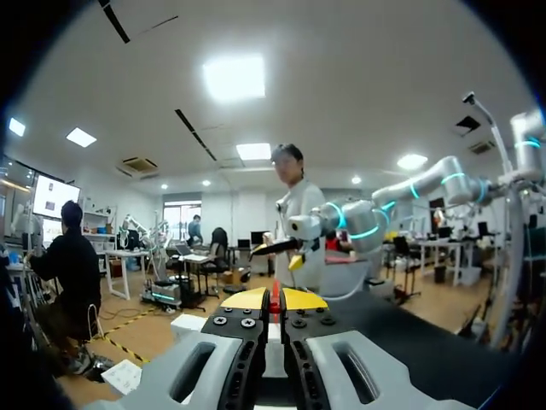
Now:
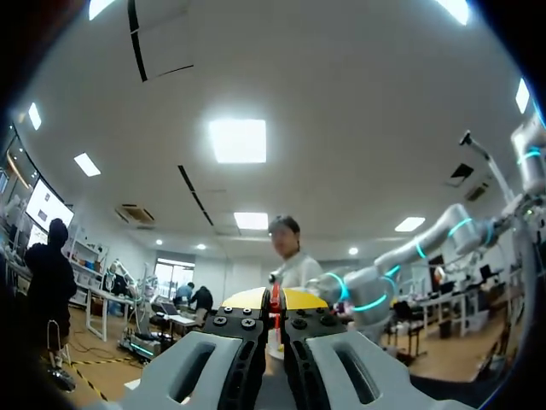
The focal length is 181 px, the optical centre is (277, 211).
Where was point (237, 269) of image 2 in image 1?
[243, 200]
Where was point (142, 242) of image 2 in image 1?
[147, 191]
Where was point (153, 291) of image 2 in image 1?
[166, 236]
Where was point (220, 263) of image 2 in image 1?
[226, 196]
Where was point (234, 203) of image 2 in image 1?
[235, 136]
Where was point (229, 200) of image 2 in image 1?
[231, 134]
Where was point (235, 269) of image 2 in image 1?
[240, 200]
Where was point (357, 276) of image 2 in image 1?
[354, 206]
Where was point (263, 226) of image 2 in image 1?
[266, 156]
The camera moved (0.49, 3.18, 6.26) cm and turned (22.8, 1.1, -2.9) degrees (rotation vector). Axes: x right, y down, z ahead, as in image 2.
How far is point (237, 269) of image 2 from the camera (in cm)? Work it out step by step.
Match in image 1: (243, 200)
Lens distortion: small
Corrected for the turn = (243, 200) rotated by (-22.8, -1.1, 2.9) degrees = (236, 273)
Parallax in y = 273 − 269 = 4 px, too small to triangulate
Depth by eye ≈ 485.1 cm
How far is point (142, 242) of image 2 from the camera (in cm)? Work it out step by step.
Match in image 1: (147, 191)
Lens distortion: too large to triangulate
Depth by eye ≈ 452.6 cm
